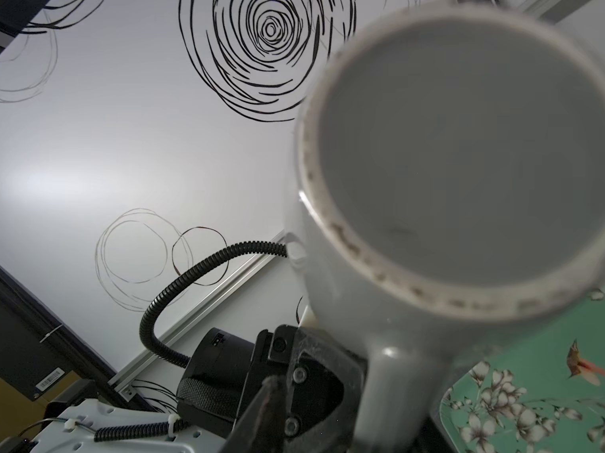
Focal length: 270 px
Prompt: If you covered the right half of this photo with your hand, would most of the handle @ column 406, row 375 still be visible?
Response: no

Prompt: To turn away from the handle, should the wrist camera pan left or right?
Response: left

